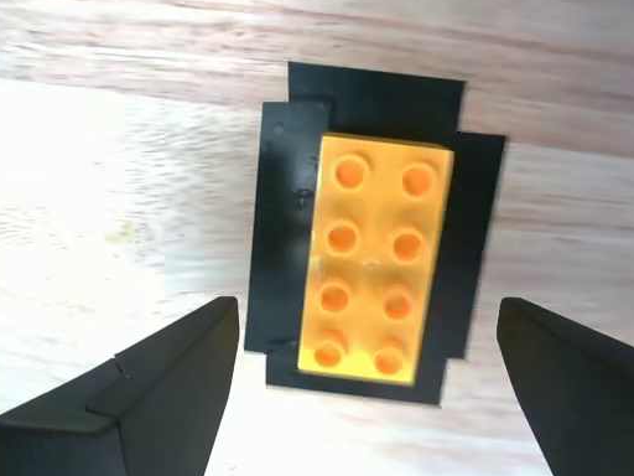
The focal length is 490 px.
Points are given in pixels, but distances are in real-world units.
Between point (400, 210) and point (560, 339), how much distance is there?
5.4 cm

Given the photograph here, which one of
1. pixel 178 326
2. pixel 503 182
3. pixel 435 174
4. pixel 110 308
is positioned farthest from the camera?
pixel 110 308

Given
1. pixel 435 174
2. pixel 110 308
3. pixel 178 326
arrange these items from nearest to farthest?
pixel 178 326, pixel 435 174, pixel 110 308

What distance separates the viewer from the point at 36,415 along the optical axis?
0.057 meters

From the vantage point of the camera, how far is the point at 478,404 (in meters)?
0.163

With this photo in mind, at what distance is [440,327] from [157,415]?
0.356 ft

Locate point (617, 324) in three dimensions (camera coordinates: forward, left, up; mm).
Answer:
(152, -96, -27)

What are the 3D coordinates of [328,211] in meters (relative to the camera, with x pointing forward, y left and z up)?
(0.127, -0.003, 0.007)

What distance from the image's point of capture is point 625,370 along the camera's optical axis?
0.229 feet

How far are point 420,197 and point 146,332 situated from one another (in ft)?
0.335

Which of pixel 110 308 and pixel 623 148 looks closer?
pixel 623 148

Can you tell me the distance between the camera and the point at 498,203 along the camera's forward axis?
144 mm

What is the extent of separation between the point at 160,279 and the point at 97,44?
0.073 m

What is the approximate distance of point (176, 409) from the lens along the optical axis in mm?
73

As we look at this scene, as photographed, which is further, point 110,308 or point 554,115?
point 110,308

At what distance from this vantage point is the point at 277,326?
16.0 cm

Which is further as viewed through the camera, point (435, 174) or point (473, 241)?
point (473, 241)

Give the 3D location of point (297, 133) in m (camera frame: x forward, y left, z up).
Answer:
(0.143, 0.006, 0.031)

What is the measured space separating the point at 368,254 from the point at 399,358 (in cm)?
3.1

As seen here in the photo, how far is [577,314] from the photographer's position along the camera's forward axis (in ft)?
0.499

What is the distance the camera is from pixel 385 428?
16.8cm

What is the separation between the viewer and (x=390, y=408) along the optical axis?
0.545ft

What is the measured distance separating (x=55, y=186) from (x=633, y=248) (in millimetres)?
179
